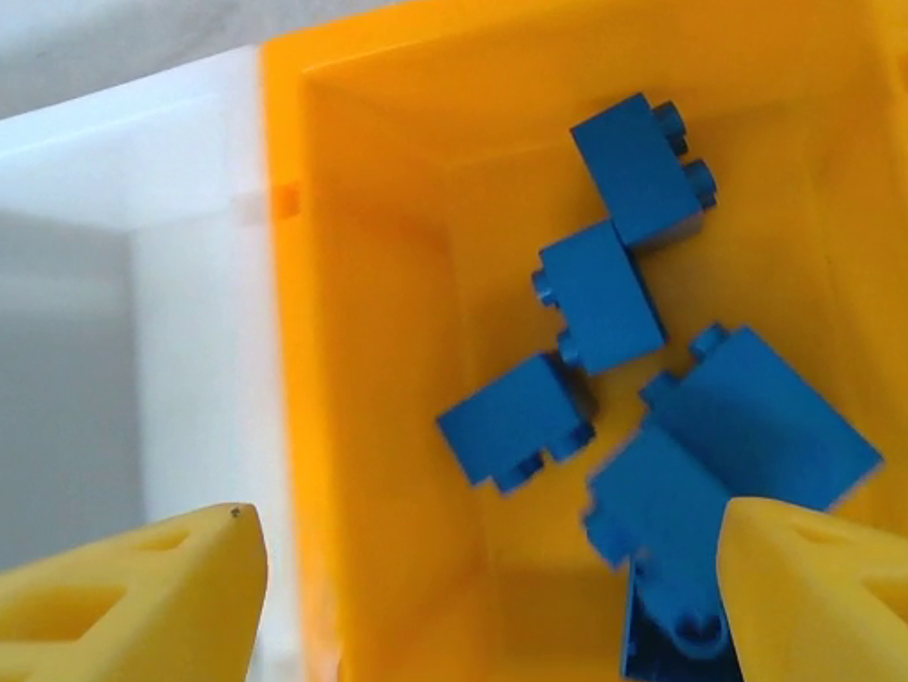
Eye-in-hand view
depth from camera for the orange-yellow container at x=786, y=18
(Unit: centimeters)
13.8 centimeters

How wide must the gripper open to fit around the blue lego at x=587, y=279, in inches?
0.8 inches

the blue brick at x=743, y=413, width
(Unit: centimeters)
2.7 centimeters

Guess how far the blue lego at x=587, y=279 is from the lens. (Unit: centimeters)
16.5 centimeters

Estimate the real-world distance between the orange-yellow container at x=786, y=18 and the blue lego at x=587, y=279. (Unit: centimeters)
6.8 centimeters

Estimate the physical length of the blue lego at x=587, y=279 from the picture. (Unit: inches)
1.2 inches

